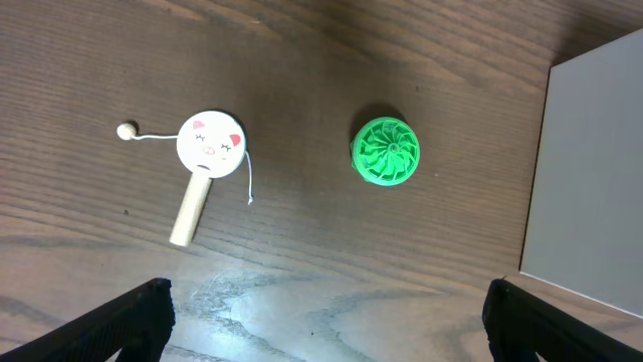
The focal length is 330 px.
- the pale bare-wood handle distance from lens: 241mm
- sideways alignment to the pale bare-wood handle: left 93mm
